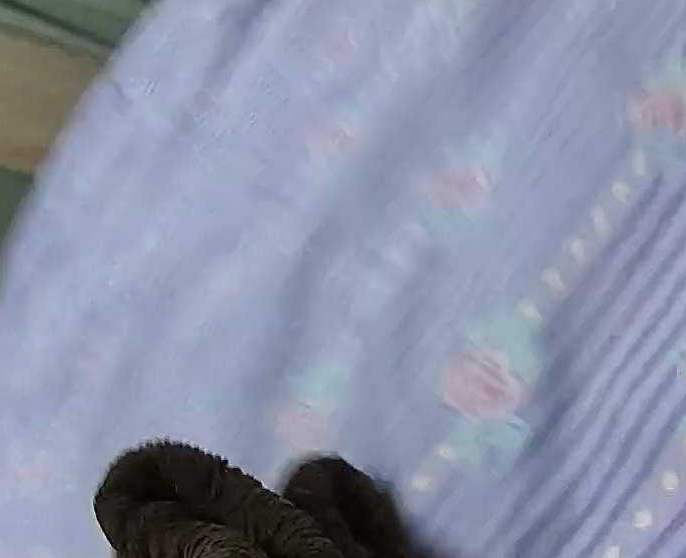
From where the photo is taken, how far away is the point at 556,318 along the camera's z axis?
5.20 inches

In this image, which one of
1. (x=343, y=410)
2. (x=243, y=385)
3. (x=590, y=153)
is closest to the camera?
(x=590, y=153)

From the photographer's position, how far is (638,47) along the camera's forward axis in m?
0.151

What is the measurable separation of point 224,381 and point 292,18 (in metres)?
0.244

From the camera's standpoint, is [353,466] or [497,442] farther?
[353,466]

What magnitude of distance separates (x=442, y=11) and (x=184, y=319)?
17.1 centimetres

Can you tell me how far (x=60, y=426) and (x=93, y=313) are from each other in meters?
0.077

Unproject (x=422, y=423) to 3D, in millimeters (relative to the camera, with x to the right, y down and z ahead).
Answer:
(19, 35, 146)

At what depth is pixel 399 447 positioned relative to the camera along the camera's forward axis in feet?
0.486

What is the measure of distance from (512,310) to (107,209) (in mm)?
418

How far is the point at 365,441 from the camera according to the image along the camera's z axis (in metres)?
0.158

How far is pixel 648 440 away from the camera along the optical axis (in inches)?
4.07

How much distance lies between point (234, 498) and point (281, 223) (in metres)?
0.146

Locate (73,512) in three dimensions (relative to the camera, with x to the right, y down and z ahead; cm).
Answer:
(-14.4, 11.5, 28.7)

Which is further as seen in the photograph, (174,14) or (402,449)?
(174,14)

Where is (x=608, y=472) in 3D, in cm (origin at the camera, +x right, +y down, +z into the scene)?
(5.1, 3.5, 10.6)

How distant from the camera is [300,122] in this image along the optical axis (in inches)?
10.80

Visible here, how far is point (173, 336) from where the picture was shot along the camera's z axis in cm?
27.1

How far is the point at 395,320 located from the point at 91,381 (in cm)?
23.4

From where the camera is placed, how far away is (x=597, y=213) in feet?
0.449

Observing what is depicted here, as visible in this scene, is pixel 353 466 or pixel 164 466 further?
pixel 353 466

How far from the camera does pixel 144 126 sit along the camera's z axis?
20.74 inches

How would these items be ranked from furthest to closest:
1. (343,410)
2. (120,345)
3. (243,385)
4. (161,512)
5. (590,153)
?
(120,345) > (243,385) > (343,410) > (590,153) > (161,512)
